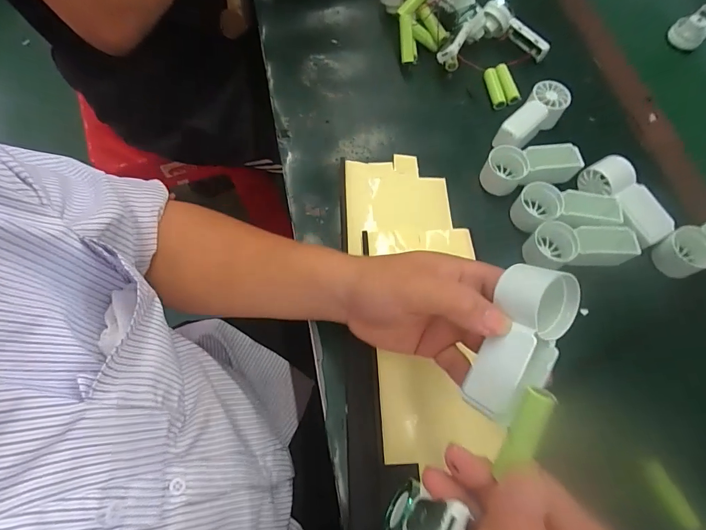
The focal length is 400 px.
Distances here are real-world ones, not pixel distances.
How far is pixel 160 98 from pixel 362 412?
20.62 inches

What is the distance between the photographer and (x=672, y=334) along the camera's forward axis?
369mm

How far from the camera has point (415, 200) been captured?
1.316 feet

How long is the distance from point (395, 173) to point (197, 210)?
196 mm

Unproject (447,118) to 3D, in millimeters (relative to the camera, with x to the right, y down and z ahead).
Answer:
(109, -168, 455)

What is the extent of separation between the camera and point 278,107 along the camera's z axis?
450 mm

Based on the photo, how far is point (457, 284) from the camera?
24.2 cm

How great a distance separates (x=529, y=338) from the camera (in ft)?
0.72

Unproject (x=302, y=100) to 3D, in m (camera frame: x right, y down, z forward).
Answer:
(-0.058, -0.188, 0.455)

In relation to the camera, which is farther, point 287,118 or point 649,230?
point 287,118

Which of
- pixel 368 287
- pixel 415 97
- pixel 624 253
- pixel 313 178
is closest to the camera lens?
pixel 368 287

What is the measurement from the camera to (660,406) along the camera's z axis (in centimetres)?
35.8

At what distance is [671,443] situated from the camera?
342 millimetres

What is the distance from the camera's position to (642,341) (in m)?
0.38

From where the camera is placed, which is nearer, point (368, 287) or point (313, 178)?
point (368, 287)

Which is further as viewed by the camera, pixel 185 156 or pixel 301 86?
pixel 185 156

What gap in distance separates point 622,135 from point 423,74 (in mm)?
235

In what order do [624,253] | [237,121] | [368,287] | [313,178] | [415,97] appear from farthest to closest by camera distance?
[237,121]
[415,97]
[313,178]
[624,253]
[368,287]

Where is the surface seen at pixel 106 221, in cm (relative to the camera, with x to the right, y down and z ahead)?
(-16.3, -2.9, 26.2)

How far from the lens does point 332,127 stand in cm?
44.2

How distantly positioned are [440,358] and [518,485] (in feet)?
0.36

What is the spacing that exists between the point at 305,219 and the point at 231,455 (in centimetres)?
21.8

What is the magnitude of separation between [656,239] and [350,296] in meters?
0.31
